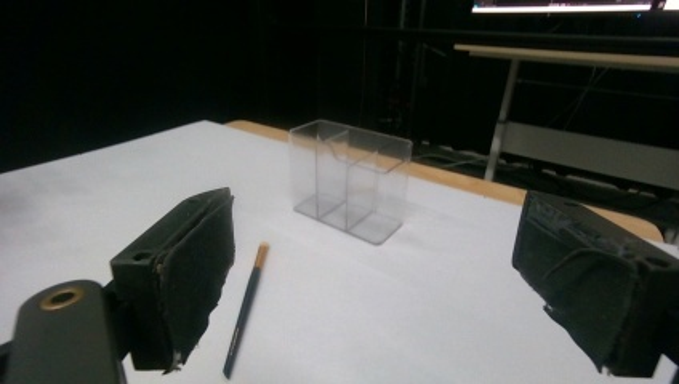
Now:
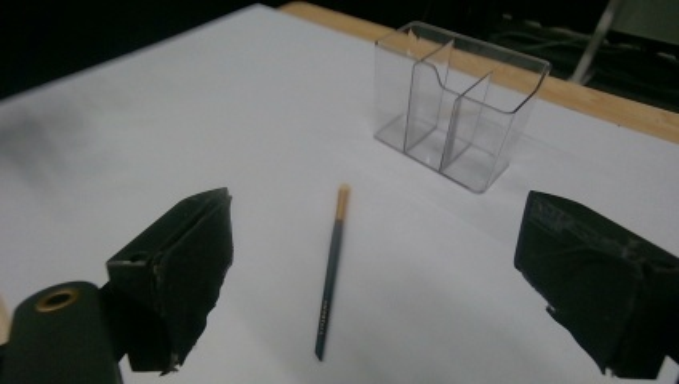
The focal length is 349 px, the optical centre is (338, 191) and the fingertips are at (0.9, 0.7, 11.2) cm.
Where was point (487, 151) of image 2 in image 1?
[385, 216]
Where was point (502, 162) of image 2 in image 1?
[396, 222]
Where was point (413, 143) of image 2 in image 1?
[325, 212]
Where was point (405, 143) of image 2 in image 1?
[318, 212]
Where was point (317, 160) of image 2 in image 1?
[243, 227]
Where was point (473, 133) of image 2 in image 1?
[373, 204]
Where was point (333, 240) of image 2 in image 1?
[249, 284]
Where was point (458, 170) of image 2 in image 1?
[362, 229]
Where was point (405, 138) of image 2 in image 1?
[317, 208]
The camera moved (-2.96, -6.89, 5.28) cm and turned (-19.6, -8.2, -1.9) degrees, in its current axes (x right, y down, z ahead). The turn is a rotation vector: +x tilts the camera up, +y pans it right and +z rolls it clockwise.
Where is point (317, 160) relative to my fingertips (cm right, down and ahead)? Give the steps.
In image 1: (243, 227)
Lens distortion: small
With the camera's turn undone = (243, 227) rotated by (19.6, 8.2, 1.9) degrees = (295, 104)
Parallax in y = 104 - 160 = -56 px
Pixels from centre = 104 - 191 = -87 px
Depth = (focal length * move down - pixels from centre * move ahead) / parallax = (349 * (-6.89) - (-87) * 5.28) / (-56) = (-2404.61 - (-459.36)) / (-56) = -1945.25 / (-56) = 34.7 cm
Right of the camera = (x - centre x) * depth / focal length = (317 - 338) * 34.7 / 349 = -2.1 cm
Down from the camera = (y - centre y) * depth / focal length = (160 - 191) * 34.7 / 349 = -3.1 cm
Offset = (right, down, depth) - fingertips = (-2.1, -3.1, 34.7) - (0.9, 0.7, 11.2) = (-3.0, -3.8, 23.5) cm
Would the fingertips close on that exact spot? no
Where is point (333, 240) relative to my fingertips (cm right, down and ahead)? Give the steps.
In image 1: (249, 284)
Lens distortion: small
With the camera's turn undone = (249, 284) rotated by (19.6, 8.2, 1.9) degrees = (302, 159)
Parallax in y = 159 - 240 = -81 px
Pixels from centre = 159 - 191 = -32 px
Depth = (focal length * move down - pixels from centre * move ahead) / parallax = (349 * (-6.89) - (-32) * 5.28) / (-81) = (-2404.61 - (-168.96)) / (-81) = -2235.65 / (-81) = 27.6 cm
Right of the camera = (x - centre x) * depth / focal length = (333 - 338) * 27.6 / 349 = -0.4 cm
Down from the camera = (y - centre y) * depth / focal length = (240 - 191) * 27.6 / 349 = 3.9 cm
Offset = (right, down, depth) - fingertips = (-0.4, 3.9, 27.6) - (0.9, 0.7, 11.2) = (-1.3, 3.2, 16.4) cm
Would the fingertips close on that exact spot? no
